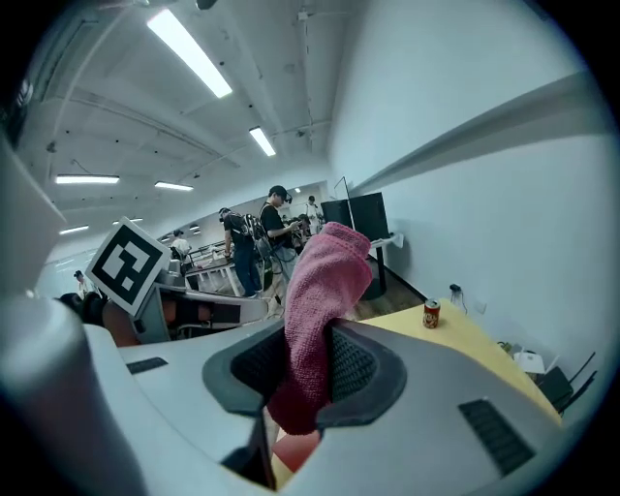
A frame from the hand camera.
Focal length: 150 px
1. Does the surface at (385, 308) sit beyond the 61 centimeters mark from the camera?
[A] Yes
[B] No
A
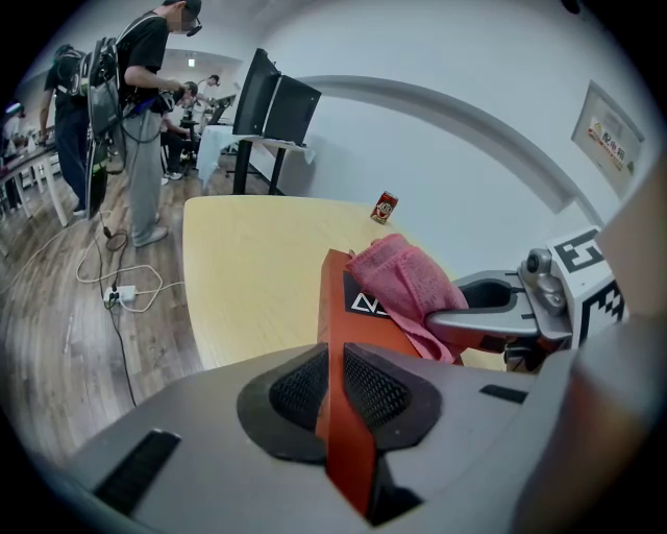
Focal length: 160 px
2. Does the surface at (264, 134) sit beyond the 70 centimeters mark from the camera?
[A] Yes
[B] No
A
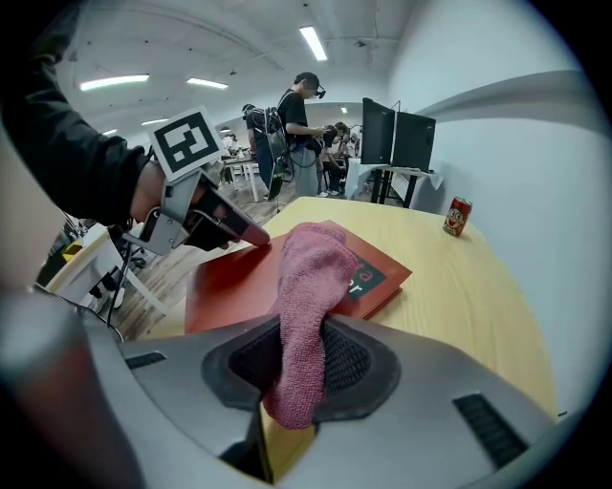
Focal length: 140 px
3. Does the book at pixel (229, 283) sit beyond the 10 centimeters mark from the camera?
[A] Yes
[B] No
A
